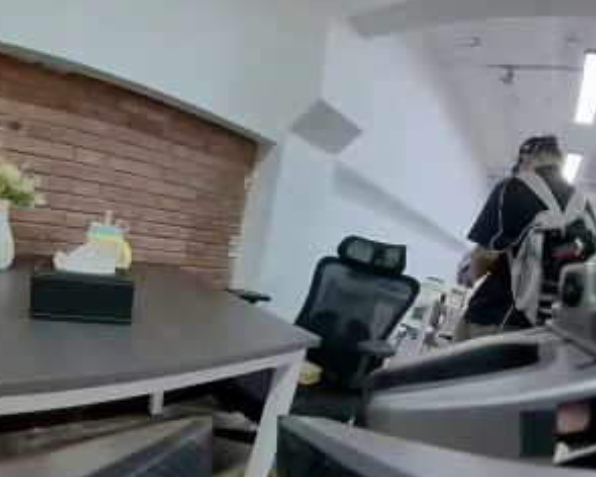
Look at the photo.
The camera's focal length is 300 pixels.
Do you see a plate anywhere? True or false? false
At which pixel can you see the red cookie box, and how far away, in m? I can't spot any red cookie box.
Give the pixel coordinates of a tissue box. (79, 296)
